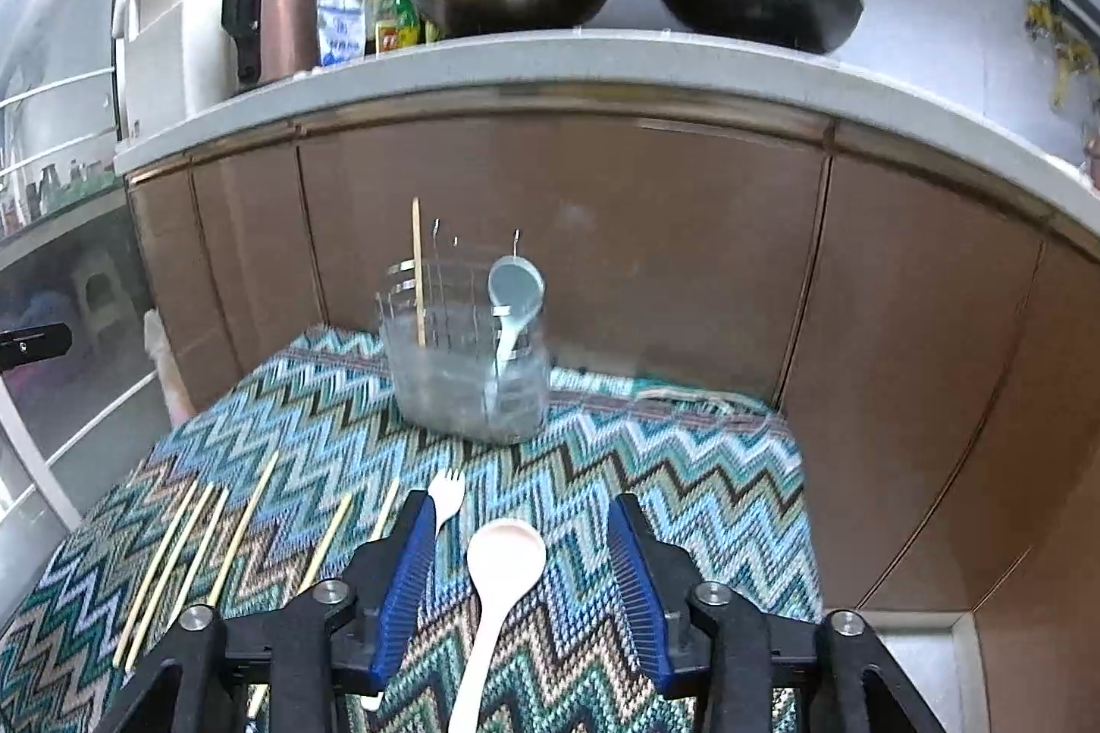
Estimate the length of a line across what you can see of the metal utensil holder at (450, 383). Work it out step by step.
Physical size ≈ 16.1 cm
Edge pixels: (452, 256), (477, 440)
Size in the image = √((477 − 452)² + (440 − 256)²) = 186 px
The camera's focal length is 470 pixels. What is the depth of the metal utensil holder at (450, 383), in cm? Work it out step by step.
Depth = focal length × physical size / size in the image = 470 × 16.1 / 186 = 40.7 cm
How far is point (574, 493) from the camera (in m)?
0.35
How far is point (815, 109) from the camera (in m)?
0.28
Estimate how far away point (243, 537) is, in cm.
30.5
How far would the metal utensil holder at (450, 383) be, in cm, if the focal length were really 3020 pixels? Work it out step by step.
Depth = focal length × physical size / size in the image = 3020 × 16.1 / 186 = 261.4 cm
